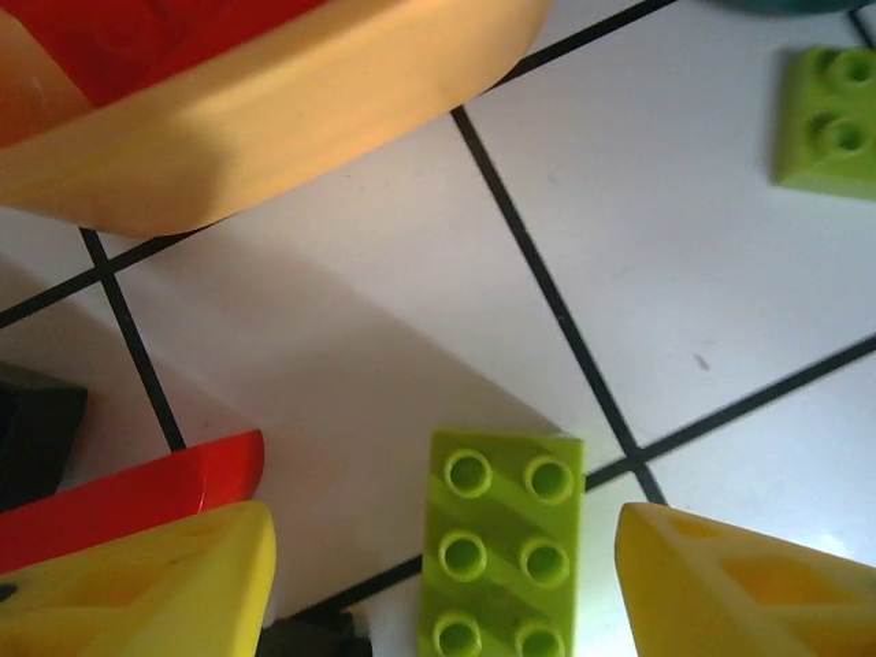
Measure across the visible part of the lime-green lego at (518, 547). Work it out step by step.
Actual size ~ 3.1 cm
Endpoints: (425, 541), (579, 551)
Size in pixels = sqrt((579 - 425)**2 + (551 - 541)**2) = 154 px
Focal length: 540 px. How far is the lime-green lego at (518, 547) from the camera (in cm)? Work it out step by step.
Distance = focal length * actual size / size in pixels = 540 * 3.1 / 154 = 10.9 cm
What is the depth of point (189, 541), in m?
0.08
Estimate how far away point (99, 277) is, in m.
0.14
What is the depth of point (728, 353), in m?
0.13
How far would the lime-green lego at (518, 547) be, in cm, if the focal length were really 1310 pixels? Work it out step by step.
Distance = focal length * actual size / size in pixels = 1310 * 3.1 / 154 = 26.4 cm
